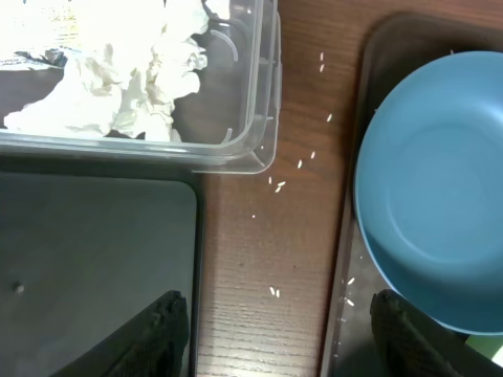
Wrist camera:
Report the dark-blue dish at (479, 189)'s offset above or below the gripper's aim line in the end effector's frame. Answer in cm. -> 5.4 down
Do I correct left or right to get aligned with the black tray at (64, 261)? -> left
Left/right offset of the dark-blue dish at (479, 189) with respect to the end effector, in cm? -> 17.2 to the right
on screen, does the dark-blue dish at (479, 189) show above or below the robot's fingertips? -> above
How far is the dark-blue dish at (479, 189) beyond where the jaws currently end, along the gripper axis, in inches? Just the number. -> 7.4
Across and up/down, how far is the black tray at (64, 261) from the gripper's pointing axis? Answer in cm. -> 15.5 to the left; 8.4 down
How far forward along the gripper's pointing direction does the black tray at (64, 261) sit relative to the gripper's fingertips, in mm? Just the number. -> 127
